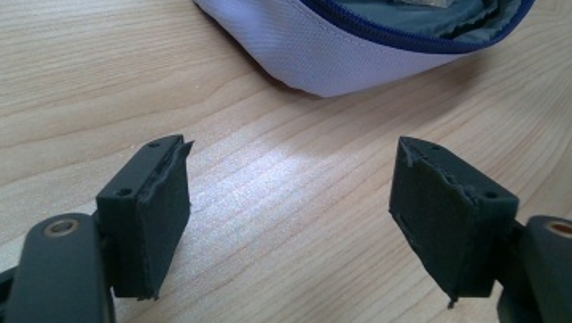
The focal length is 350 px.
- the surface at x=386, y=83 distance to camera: 19.0 centimetres
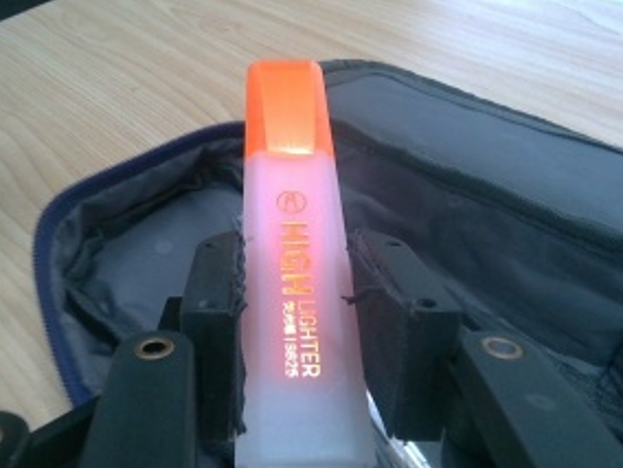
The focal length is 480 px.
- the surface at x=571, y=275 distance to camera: 16.6 centimetres
